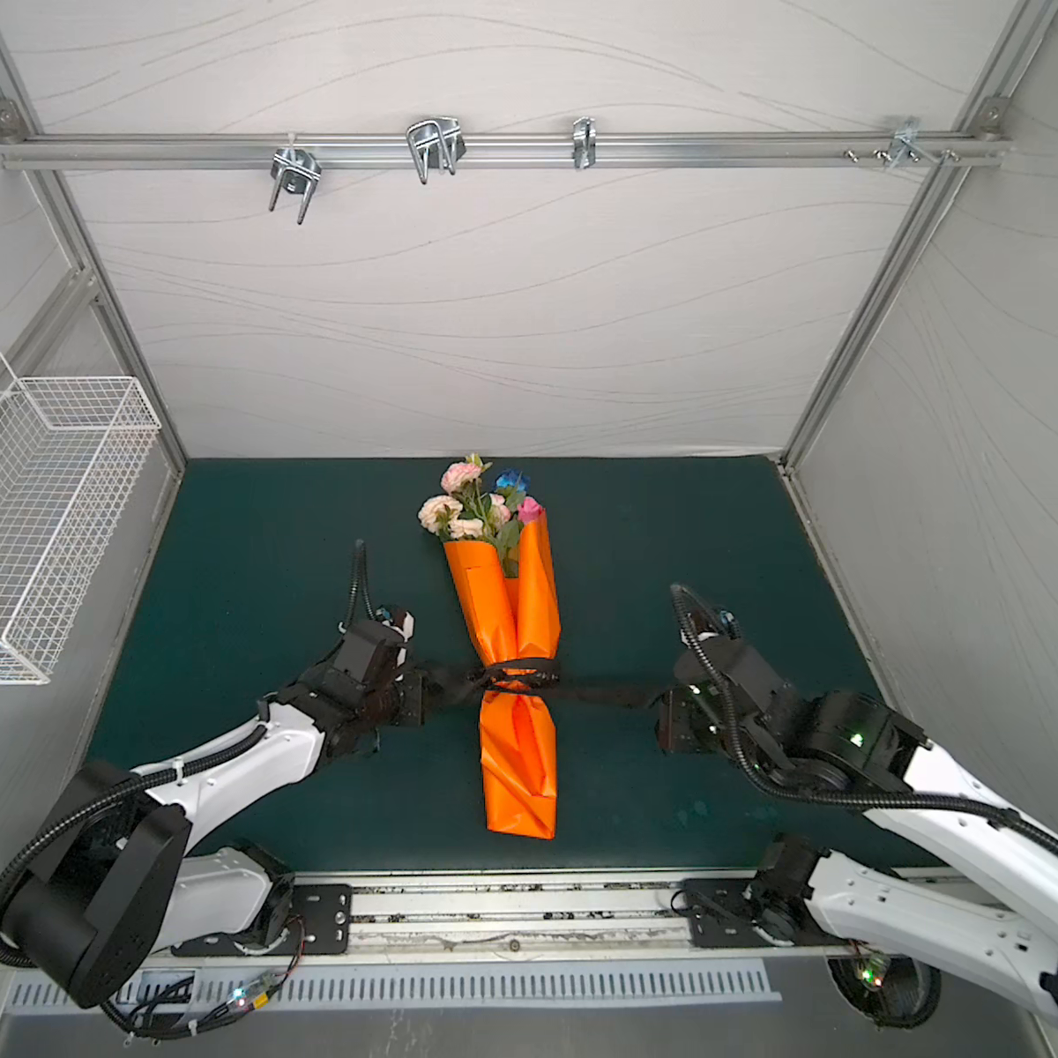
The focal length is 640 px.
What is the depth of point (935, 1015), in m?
0.69
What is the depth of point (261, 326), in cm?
103.9
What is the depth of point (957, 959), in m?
0.54
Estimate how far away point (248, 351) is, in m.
1.06
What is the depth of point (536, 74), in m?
0.78
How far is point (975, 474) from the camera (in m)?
0.84
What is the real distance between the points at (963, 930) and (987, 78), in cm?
93.8
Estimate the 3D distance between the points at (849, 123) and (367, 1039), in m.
1.23
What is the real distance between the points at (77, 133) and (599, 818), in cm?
110.1
